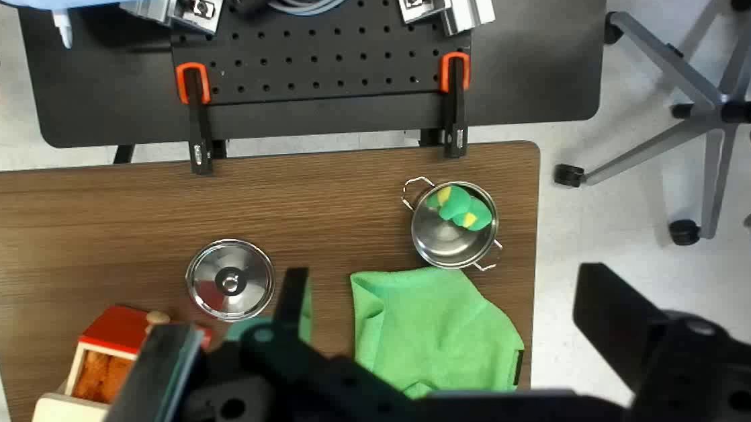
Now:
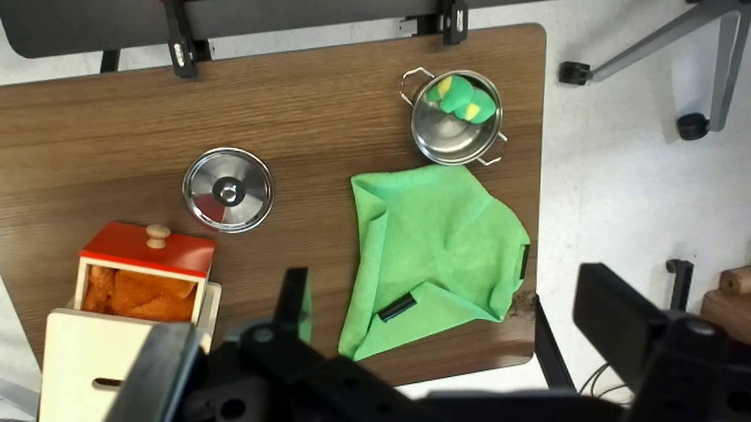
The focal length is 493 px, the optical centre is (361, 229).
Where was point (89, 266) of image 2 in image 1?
[86, 351]
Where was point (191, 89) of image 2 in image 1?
[204, 183]
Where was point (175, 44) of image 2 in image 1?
[195, 145]
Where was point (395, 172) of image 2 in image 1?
[394, 272]
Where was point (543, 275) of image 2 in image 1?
[538, 375]
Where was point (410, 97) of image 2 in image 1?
[411, 202]
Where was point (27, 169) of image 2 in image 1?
[39, 248]
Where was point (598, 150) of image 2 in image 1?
[593, 249]
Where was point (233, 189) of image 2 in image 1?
[235, 279]
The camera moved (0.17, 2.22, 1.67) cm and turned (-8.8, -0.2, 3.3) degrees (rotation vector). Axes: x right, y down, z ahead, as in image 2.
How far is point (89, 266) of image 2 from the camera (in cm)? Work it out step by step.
Match in image 1: (86, 351)
Lens distortion: small
Without the rotation = (86, 351) rotated by (8.8, 0.2, -3.3) degrees = (101, 288)
Shift in y = 288 - 266 = 22 px
Pixels from centre = 288 - 229 = 59 px
Depth = (focal length * move down - pixels from centre * move ahead) / shift = (493 * 2.22 - 59 * 1.67) / 22 = (1094.46 - 98.53) / 22 = 995.93 / 22 = 45.3 cm
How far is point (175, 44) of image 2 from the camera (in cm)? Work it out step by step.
Match in image 1: (195, 145)
Lens distortion: small
Without the rotation = (195, 145) rotated by (8.8, 0.2, -3.3) degrees = (184, 75)
Shift in y = 75 - 44 = 31 px
Pixels from centre = 75 - 229 = -154 px
Depth = (focal length * move down - pixels from centre * move ahead) / shift = (493 * 2.22 - (-154) * 1.67) / 31 = (1094.46 - (-257.18)) / 31 = 1351.64 / 31 = 43.6 cm
